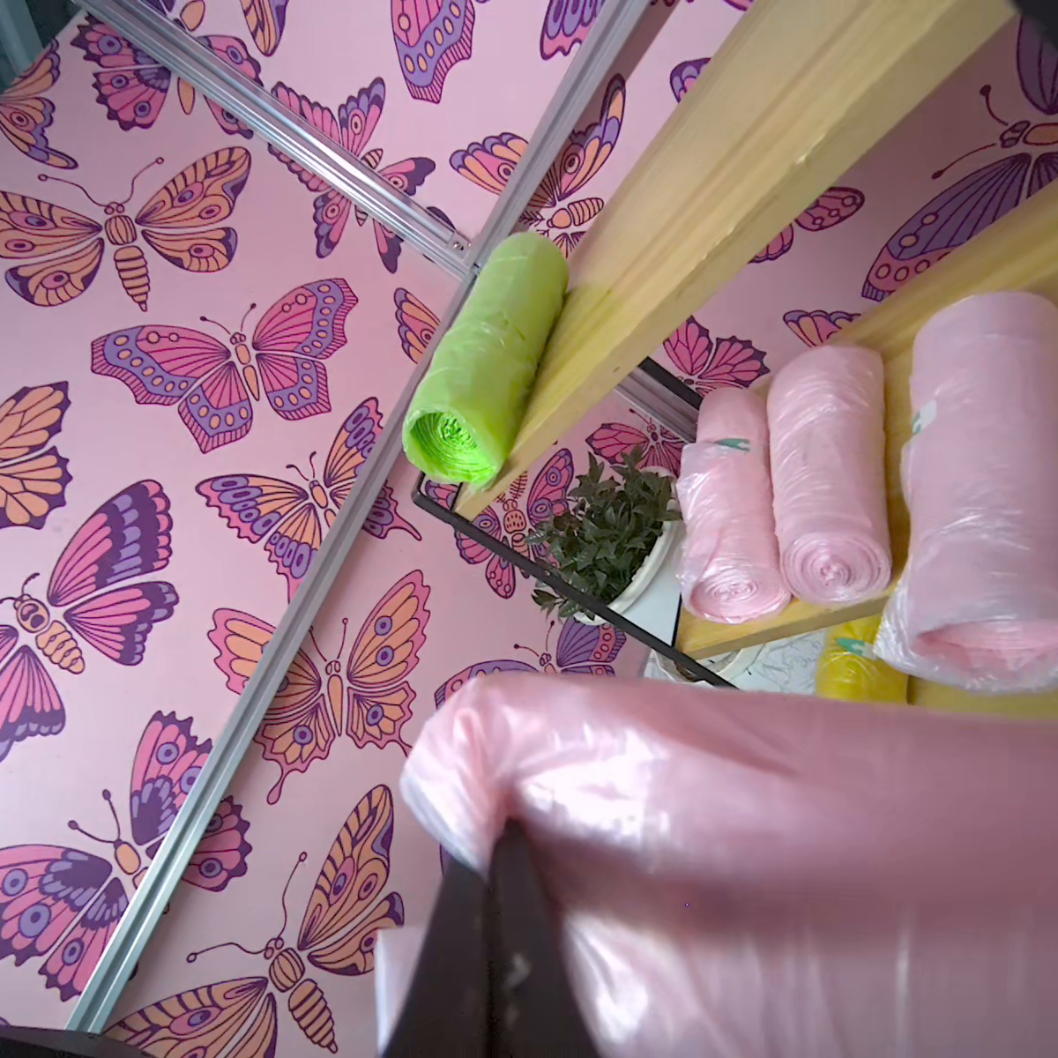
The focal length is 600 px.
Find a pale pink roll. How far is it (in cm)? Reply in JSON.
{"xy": [1003, 607], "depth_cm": 18.6}
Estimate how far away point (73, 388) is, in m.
0.629
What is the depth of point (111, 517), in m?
0.619
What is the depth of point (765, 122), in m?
0.192
